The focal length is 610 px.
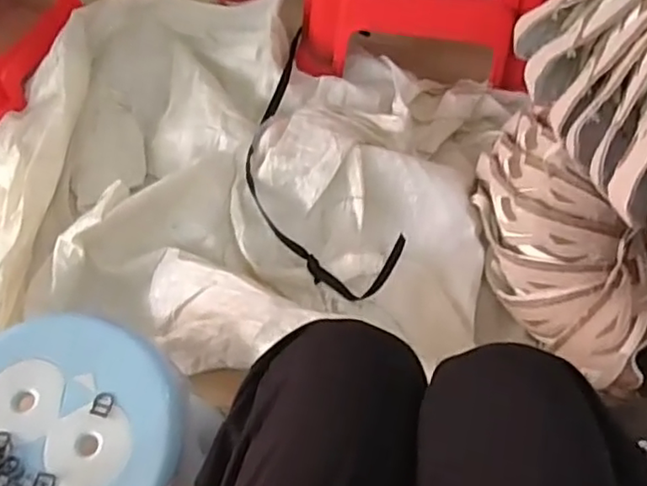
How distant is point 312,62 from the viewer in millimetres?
995

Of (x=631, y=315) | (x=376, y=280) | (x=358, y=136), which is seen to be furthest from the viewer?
(x=358, y=136)

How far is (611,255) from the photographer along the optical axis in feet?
2.271

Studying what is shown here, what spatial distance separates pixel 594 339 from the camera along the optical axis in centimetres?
66.7

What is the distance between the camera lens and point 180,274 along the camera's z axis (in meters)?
0.720

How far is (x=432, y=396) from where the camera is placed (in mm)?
369

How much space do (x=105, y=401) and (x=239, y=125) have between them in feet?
1.455

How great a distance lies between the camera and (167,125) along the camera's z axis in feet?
2.929

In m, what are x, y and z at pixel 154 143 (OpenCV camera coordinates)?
(-0.250, -0.147, 0.886)

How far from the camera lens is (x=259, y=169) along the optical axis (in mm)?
797

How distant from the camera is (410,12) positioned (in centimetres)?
88.4

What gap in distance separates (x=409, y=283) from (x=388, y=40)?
47.1 cm

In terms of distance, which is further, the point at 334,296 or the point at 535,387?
the point at 334,296

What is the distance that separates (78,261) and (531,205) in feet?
1.784

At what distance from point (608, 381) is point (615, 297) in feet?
0.296

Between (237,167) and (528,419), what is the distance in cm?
55.4

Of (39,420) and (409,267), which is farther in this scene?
(409,267)

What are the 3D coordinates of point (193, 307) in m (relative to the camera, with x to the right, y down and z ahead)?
(-0.153, 0.074, 0.723)

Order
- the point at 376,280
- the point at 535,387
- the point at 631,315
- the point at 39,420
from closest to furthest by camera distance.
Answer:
the point at 535,387 → the point at 39,420 → the point at 631,315 → the point at 376,280

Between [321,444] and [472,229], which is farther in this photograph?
[472,229]

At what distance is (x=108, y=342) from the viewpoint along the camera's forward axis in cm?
56.6

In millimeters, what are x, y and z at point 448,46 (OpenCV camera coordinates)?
(213, -336, 1026)

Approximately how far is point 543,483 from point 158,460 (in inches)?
12.74
